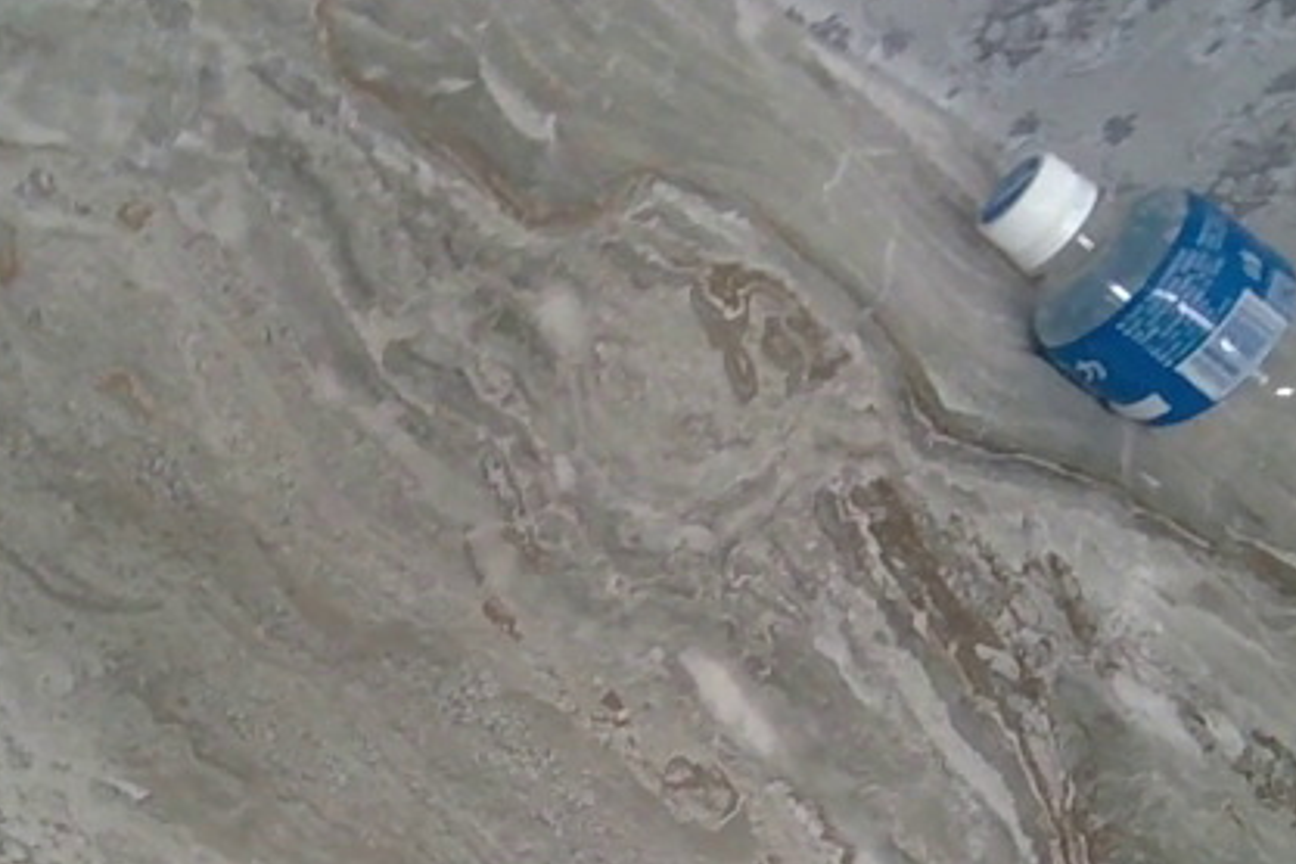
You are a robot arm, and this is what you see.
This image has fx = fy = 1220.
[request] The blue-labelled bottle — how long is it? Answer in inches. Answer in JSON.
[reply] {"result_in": 3.8}
